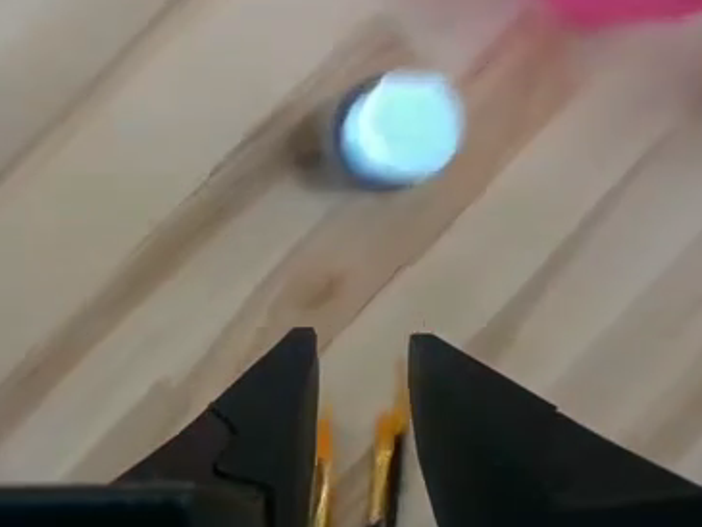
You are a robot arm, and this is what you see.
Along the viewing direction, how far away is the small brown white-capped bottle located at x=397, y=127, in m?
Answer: approximately 0.16 meters
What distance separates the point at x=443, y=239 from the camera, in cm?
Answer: approximately 27 centimeters
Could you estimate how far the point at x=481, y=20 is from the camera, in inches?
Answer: approximately 10 inches
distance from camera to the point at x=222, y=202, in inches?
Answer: approximately 10 inches
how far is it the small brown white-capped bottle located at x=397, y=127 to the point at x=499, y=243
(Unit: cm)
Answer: approximately 13 centimeters
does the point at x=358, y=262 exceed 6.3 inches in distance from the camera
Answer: yep
